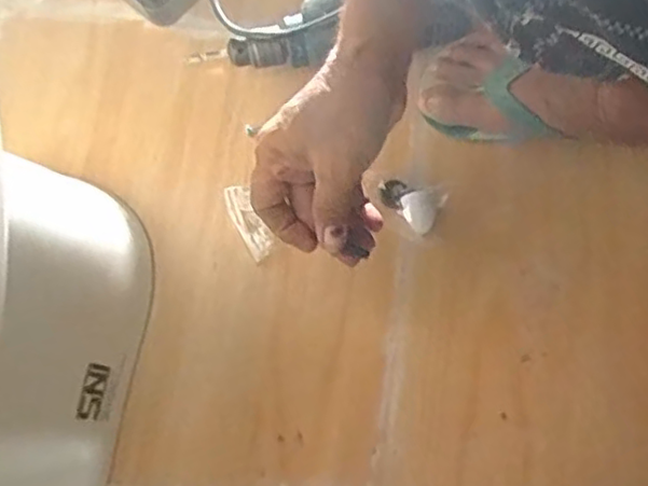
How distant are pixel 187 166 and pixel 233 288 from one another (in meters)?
0.122

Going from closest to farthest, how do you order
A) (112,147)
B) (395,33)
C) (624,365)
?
1. (395,33)
2. (624,365)
3. (112,147)

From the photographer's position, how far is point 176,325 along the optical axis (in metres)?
0.579

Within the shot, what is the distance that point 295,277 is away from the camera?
1.927 ft

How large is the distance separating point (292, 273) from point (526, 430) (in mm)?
231

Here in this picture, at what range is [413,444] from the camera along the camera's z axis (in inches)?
21.86

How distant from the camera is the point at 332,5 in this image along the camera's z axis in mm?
565

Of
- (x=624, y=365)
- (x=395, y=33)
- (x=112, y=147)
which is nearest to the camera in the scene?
(x=395, y=33)

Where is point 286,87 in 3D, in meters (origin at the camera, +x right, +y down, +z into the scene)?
(-0.034, -0.143, 0.634)

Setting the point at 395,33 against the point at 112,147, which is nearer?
the point at 395,33

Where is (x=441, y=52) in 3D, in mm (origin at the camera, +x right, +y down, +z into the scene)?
(104, -169, 591)

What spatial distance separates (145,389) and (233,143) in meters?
0.219

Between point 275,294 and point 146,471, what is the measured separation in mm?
165

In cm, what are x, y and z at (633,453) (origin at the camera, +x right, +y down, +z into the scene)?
(24.8, 16.9, 53.7)

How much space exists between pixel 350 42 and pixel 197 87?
0.252 metres

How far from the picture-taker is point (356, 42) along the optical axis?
16.72 inches

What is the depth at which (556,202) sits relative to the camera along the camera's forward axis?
57.5 cm

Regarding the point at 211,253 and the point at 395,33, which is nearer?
the point at 395,33

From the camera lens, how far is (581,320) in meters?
0.560

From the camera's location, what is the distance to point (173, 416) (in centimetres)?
56.6

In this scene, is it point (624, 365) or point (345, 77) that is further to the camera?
point (624, 365)

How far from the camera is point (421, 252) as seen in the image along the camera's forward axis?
0.579 metres

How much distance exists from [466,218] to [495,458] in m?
0.195
